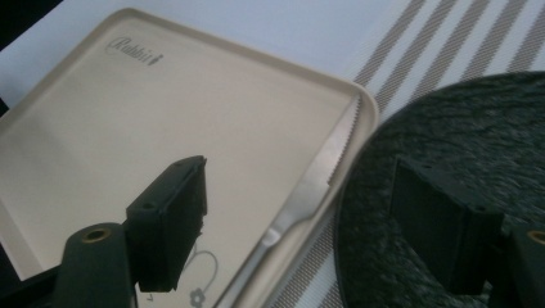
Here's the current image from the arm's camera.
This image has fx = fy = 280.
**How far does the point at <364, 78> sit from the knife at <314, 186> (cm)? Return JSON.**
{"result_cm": 10.4}

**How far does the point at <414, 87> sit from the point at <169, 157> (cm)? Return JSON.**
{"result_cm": 20.8}

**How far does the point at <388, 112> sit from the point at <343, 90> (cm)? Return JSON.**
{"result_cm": 3.7}

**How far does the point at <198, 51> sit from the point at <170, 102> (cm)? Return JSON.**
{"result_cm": 6.5}

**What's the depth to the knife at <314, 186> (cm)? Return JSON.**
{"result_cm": 18.8}

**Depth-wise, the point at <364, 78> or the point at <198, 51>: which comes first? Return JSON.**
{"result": "point at <364, 78>"}

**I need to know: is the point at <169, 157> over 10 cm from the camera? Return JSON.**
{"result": true}

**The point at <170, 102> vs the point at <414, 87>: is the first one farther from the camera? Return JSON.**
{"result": true}

